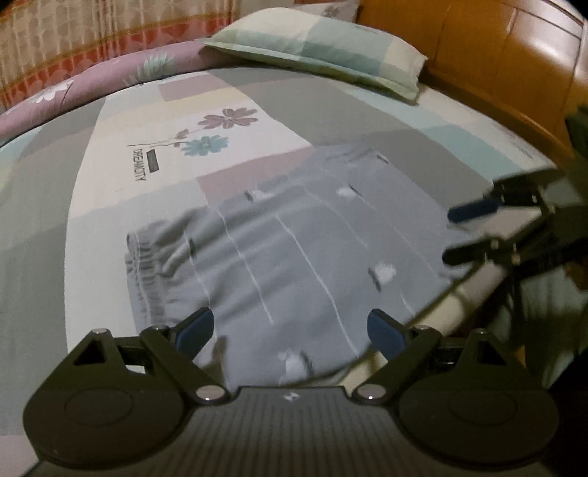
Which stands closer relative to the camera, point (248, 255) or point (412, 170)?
point (248, 255)

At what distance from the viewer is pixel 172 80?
67.3 cm

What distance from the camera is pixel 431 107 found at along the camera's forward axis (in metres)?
0.596

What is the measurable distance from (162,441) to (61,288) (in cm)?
24.8

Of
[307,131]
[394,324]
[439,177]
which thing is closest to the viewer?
[394,324]

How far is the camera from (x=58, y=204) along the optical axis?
274mm

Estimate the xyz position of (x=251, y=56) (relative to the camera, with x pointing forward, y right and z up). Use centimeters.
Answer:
(72.4, -13.2, 62.4)

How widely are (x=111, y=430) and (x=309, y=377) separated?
134 millimetres

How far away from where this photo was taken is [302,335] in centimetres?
17.3

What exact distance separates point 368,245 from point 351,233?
1.8cm

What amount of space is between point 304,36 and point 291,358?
2.753ft

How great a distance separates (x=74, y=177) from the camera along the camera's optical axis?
316mm

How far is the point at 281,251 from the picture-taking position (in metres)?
0.215

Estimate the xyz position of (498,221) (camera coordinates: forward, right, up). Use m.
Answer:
(0.288, 0.272, 0.037)

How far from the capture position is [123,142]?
386 millimetres

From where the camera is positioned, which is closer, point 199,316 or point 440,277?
point 199,316

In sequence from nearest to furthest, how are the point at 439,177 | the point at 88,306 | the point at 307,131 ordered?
the point at 88,306
the point at 439,177
the point at 307,131

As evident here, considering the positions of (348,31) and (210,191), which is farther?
(348,31)

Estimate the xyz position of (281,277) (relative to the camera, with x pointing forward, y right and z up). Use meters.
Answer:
(0.200, -0.008, -0.021)

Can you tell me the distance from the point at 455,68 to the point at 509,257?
95.8 centimetres

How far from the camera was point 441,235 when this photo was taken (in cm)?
25.1

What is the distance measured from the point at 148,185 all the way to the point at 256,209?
15.9 cm

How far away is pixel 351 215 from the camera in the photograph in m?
0.252
